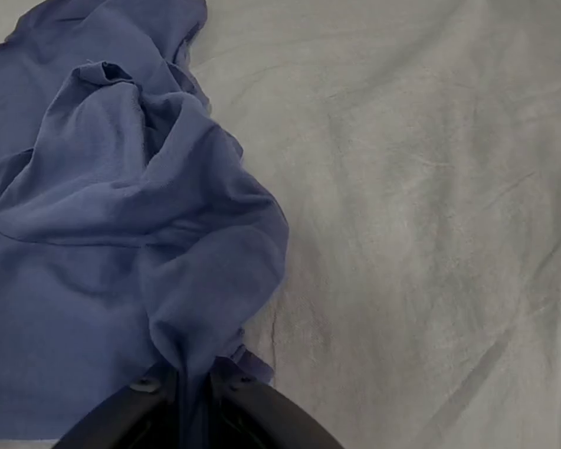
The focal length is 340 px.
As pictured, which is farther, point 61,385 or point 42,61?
point 42,61

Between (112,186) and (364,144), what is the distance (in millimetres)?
132

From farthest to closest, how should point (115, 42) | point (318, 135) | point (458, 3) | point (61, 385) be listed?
point (458, 3)
point (115, 42)
point (318, 135)
point (61, 385)

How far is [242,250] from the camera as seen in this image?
5.11 inches

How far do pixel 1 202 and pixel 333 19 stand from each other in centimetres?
28.5

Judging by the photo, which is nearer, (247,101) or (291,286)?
(291,286)

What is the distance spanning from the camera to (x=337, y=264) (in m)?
0.147

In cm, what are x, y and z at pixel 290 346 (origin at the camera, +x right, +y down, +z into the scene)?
(0.5, 4.8, 12.9)

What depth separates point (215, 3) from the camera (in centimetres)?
27.2

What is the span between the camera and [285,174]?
170 millimetres

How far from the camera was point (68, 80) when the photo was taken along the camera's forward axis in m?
0.159

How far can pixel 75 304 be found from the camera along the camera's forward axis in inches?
4.79

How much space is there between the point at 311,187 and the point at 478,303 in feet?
0.322

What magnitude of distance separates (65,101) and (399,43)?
247 mm

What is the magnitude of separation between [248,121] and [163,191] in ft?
0.273

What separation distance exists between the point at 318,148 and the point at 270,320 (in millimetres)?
95

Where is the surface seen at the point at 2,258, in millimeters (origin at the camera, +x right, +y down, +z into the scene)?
(-141, 19, 131)

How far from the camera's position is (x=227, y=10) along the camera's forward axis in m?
0.263

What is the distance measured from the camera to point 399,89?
0.207 m

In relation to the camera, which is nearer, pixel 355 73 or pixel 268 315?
pixel 268 315

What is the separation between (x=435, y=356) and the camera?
5.03 inches

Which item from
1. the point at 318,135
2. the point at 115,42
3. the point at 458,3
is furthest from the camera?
the point at 458,3

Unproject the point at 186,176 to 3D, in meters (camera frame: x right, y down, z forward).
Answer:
(-0.038, -0.019, 0.130)
